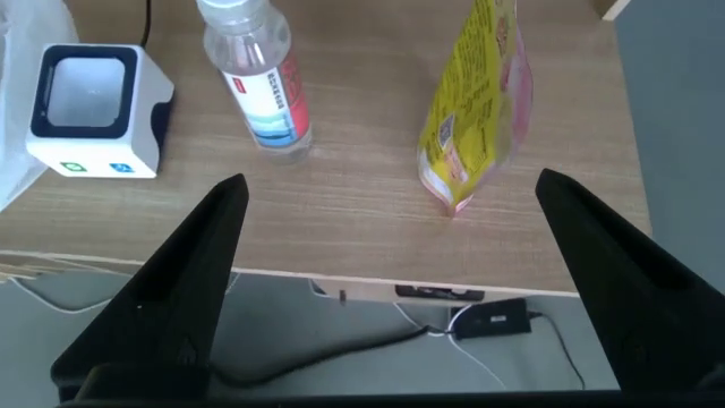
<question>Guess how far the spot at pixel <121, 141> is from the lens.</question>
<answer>I'd say 32.0 centimetres.</answer>
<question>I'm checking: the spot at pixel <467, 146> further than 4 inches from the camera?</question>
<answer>Yes</answer>
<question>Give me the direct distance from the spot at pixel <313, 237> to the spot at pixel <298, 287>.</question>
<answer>roughly 76.2 centimetres</answer>
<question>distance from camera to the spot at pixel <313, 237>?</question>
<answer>That's 36.0 centimetres.</answer>
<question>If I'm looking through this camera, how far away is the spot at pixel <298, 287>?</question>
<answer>It's roughly 108.0 centimetres from the lens.</answer>
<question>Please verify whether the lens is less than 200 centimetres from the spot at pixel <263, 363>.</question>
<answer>Yes</answer>
